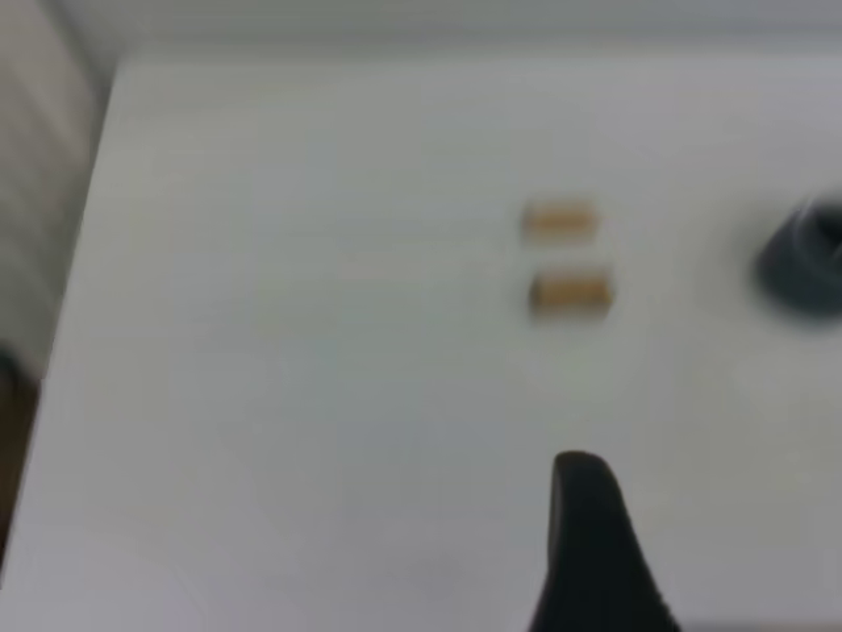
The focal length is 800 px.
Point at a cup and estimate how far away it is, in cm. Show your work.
Pixel: (803, 263)
Edge pixels: (797, 210), (797, 311)
Apparent size = 311 − 210 = 101 px
True size ≈ 8.3 cm
Distance = focal length × true size / apparent size = 800 × 8.3 / 101 = 65.7 cm
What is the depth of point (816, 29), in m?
0.797
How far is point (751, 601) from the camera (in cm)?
55.3
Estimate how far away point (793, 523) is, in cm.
57.9
